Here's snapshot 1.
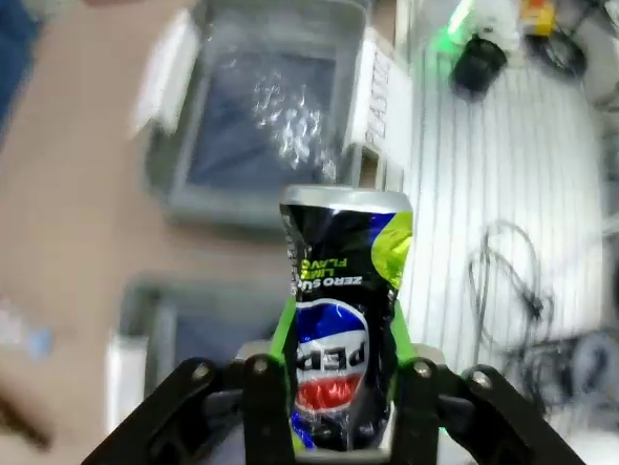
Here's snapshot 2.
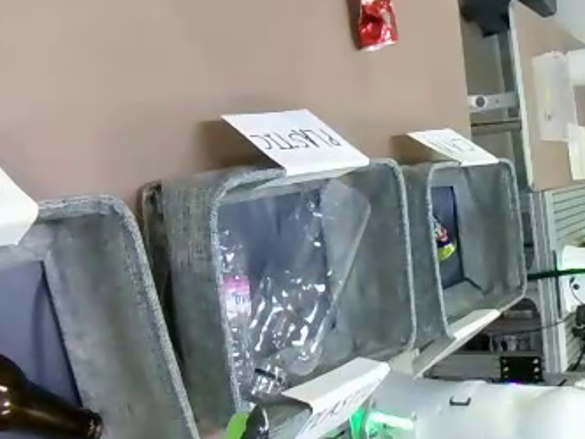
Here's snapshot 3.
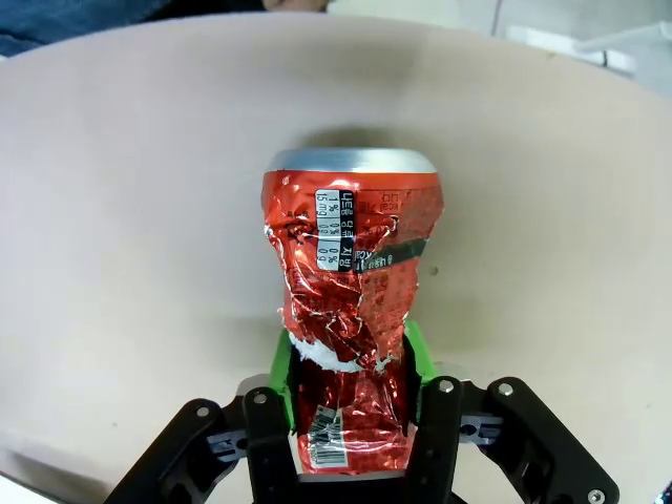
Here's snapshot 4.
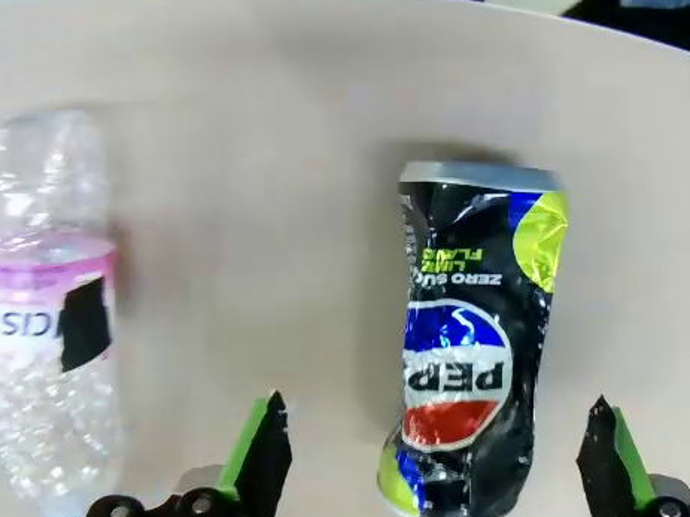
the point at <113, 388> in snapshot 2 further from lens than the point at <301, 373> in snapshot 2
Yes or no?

no

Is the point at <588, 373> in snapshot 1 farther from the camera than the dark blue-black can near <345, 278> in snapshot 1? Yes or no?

yes

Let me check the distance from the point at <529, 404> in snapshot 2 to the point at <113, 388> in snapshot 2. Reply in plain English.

~25.5 inches

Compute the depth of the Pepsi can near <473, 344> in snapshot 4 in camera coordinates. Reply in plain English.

Roughly 5.8 inches.

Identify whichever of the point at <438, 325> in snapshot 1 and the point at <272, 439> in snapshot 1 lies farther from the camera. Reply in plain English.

The point at <438, 325> in snapshot 1 is deeper.

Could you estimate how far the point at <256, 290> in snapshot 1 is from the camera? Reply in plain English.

It's 13.5 inches away.

